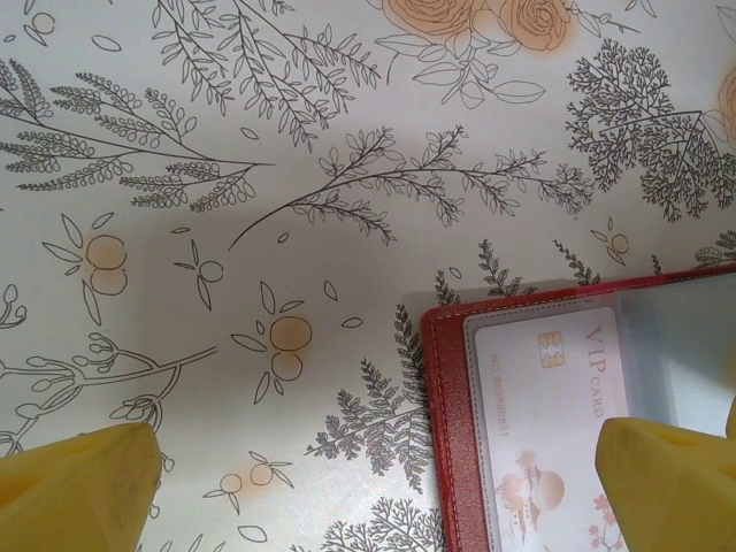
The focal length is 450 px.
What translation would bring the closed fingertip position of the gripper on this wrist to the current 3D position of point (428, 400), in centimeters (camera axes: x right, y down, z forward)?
(1.7, 0.7, 5.4)

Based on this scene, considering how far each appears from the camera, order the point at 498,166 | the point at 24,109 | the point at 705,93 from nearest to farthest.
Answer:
the point at 24,109, the point at 498,166, the point at 705,93

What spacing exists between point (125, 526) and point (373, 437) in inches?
3.03

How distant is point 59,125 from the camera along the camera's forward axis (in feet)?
0.416

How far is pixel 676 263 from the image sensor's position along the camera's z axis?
0.174 m

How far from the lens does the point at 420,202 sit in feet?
0.494

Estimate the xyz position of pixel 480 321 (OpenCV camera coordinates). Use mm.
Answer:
(35, 15, 146)

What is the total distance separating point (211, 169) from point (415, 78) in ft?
0.244

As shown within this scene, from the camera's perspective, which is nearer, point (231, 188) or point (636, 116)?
point (231, 188)

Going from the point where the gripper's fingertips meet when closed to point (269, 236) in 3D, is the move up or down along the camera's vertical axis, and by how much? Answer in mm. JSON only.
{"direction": "up", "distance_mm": 47}

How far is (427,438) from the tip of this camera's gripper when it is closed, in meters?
0.060

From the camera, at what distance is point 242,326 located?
0.136m

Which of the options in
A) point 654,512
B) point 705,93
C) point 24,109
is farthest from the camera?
point 705,93

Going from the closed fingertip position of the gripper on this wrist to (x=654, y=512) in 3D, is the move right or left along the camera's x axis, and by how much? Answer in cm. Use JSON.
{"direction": "right", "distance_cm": 4.7}

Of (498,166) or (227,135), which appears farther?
(498,166)

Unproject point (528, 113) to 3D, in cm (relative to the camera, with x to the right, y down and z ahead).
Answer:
(5.7, -5.9, 16.1)

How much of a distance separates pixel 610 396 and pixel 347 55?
0.145 metres

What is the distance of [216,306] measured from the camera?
13.5cm

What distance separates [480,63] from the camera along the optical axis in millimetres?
158

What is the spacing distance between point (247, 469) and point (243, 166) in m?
0.093

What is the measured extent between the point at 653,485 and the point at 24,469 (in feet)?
0.344

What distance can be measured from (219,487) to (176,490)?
0.47 inches

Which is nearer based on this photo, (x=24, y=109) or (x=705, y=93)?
(x=24, y=109)

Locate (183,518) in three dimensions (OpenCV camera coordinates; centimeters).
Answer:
(-5.5, 7.1, 13.0)

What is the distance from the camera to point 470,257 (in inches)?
6.06

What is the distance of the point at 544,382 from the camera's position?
14.8 centimetres

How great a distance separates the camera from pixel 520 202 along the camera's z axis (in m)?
0.159
